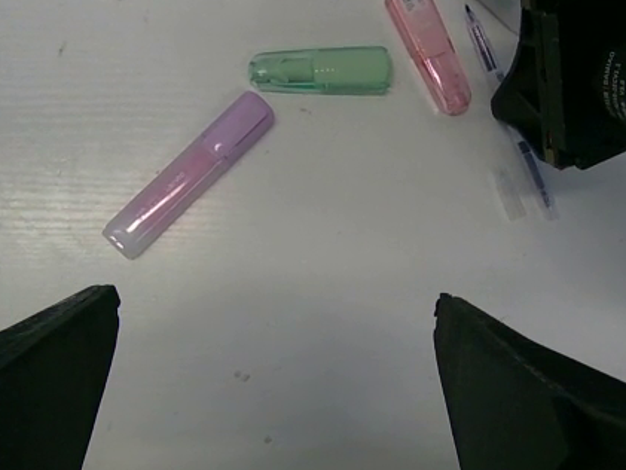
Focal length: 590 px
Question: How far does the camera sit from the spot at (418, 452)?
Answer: 354 millimeters

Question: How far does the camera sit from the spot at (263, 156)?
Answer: 344 millimeters

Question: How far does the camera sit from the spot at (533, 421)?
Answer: 87 millimeters

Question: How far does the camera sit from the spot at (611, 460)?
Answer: 66 millimeters

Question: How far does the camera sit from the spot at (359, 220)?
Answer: 354 millimeters

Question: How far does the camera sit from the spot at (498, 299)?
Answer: 369 millimeters

